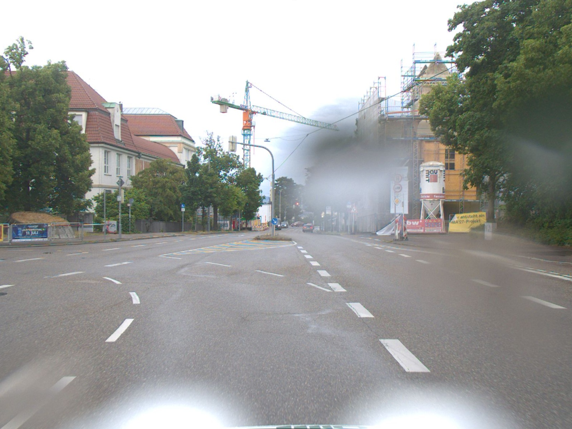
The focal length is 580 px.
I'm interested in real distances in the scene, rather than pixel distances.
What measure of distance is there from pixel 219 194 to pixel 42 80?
30.3 m

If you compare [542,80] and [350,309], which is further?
[542,80]

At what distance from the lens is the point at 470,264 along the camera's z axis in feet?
58.5

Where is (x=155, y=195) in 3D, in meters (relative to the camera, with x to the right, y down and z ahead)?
(-14.72, -2.01, 65.28)

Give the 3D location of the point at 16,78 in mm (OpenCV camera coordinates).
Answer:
(-19759, -9483, 42423)

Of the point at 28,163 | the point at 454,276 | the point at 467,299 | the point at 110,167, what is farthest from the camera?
the point at 110,167

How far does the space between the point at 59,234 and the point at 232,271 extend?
24.5 meters

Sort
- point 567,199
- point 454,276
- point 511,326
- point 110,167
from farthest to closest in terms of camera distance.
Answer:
point 110,167, point 567,199, point 454,276, point 511,326

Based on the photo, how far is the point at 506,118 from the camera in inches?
969

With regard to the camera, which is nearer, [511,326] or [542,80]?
[511,326]

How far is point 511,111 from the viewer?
24.0 metres

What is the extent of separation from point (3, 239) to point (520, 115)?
90.2 ft

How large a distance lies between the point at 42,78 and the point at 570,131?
112ft

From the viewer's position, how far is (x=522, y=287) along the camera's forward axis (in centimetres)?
1250

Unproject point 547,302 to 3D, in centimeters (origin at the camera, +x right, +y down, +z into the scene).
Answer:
(465, 149, 1023)

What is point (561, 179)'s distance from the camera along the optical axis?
2516 cm

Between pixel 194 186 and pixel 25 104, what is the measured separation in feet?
70.5

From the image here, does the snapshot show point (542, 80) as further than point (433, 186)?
No

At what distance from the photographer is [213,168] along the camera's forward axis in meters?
75.2

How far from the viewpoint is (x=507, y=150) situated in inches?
1113

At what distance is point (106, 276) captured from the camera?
544 inches

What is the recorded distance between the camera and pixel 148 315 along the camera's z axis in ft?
28.5

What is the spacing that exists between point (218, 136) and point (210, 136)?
101cm
